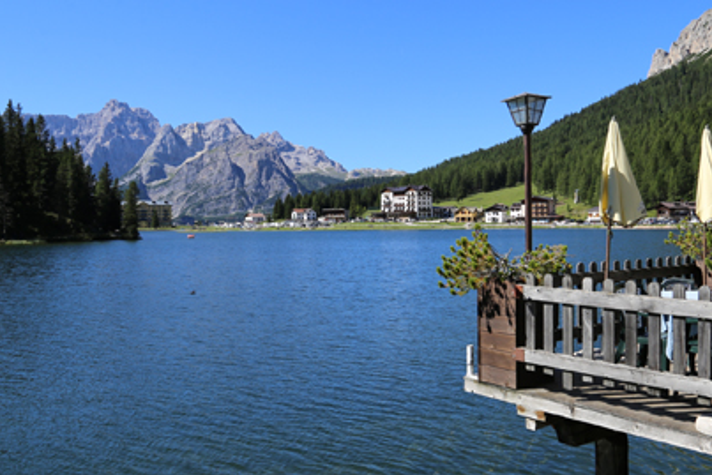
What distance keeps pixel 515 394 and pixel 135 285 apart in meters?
56.9

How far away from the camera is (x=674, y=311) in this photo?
24.2 feet

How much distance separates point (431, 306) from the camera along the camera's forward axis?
43.0 meters

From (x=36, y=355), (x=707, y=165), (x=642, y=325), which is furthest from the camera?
(x=36, y=355)

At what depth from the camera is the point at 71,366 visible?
27.2m

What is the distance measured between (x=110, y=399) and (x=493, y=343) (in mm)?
16283

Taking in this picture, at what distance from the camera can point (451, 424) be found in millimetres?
17857

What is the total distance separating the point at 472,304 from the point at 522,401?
1335 inches

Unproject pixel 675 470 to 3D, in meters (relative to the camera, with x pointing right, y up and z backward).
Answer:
(7.14, -5.20, -13.86)

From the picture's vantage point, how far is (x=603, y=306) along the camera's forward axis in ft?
26.8

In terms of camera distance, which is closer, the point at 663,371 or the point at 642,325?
the point at 663,371

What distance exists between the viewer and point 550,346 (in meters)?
8.99

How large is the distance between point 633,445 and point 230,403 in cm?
1215

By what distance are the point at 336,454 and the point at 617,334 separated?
29.4ft

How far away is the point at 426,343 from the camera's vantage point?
30.0 metres

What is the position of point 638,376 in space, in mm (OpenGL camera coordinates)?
(3666, -1807, -8044)

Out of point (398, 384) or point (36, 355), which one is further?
point (36, 355)

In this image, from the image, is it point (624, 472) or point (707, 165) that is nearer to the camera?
point (624, 472)

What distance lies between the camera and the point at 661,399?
8915 mm

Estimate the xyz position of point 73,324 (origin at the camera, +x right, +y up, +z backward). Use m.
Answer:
(-16.44, -5.03, -38.32)

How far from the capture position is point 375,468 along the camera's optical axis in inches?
585

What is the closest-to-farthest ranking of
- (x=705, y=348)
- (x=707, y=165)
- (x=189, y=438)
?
1. (x=705, y=348)
2. (x=707, y=165)
3. (x=189, y=438)

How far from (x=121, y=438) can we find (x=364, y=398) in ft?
24.1
